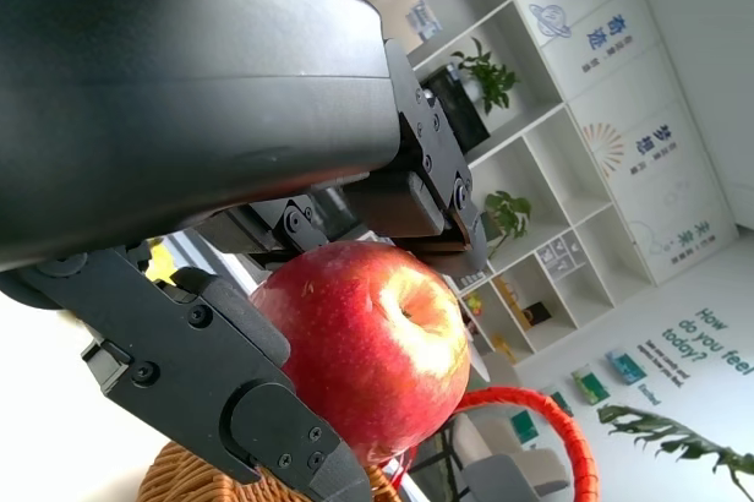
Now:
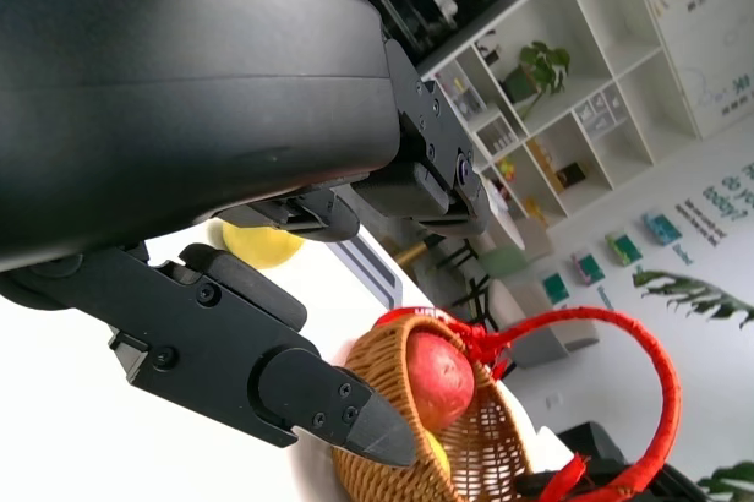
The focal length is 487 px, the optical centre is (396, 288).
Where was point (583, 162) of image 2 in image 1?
[548, 302]
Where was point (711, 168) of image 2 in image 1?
[668, 312]
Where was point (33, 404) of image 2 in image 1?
out of view
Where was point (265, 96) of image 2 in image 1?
on the gripper
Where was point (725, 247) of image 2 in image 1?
[689, 388]
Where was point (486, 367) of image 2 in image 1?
[384, 468]
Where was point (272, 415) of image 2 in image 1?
on the gripper
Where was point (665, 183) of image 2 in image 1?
[626, 324]
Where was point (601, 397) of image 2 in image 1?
out of view
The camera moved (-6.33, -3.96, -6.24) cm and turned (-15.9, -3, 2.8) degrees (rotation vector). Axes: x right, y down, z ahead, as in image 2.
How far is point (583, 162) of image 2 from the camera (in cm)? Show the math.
Match in image 1: (548, 302)
Lens distortion: small
Without the rotation = (548, 302) rotated by (15.9, 3, -2.8) degrees = (579, 155)
Parallax in y = 155 - 162 = -7 px, too small to triangulate
Estimated depth ≈ 412.4 cm
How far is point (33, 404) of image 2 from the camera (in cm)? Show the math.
Match in image 1: out of view, so can't triangulate
Estimated depth ≈ 19.5 cm
